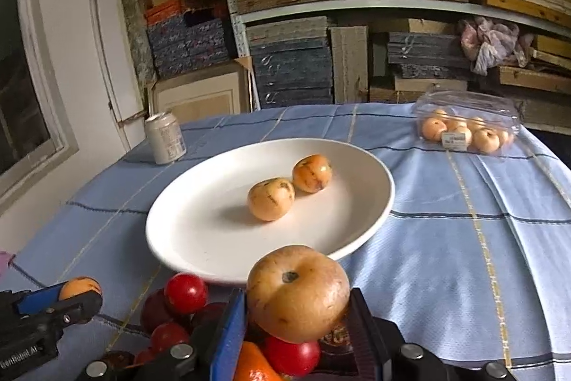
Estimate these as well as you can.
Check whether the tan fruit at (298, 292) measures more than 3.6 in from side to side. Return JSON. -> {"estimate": false}
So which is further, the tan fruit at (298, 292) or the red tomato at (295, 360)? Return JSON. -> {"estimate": "red tomato"}
